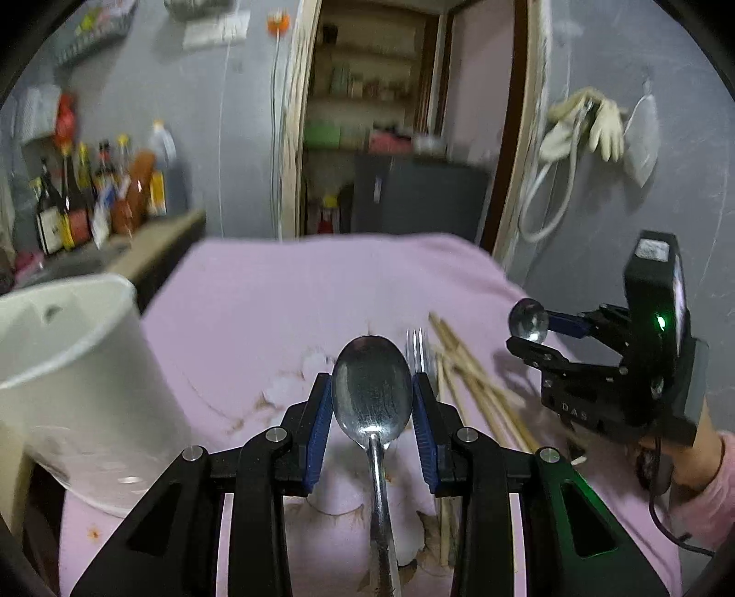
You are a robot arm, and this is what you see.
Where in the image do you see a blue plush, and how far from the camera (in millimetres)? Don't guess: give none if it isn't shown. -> none
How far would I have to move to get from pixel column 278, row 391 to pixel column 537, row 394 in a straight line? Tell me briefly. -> 220 mm or so.
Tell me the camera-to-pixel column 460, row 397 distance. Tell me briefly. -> Somewhere near 211 mm.
